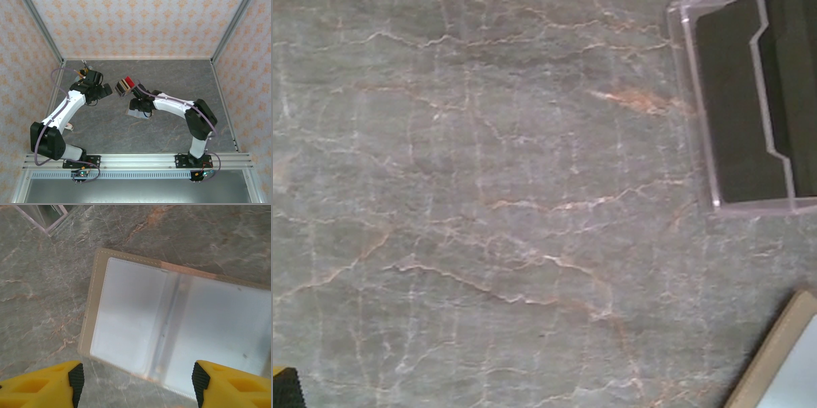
How far does the arm still need to advance before the fingertips are even with the rack near [685, 62]? (in millimeters) No need to be exact. 192 millimeters
vertical offset, wrist-cam image, gripper line to the rack near [685, 62]
(in millimeters) No need to be exact. 19 millimeters up
How big is the sideways gap from the hand to the rack near [685, 62], and which way? (in millimeters) No need to be exact. 59 millimeters to the right
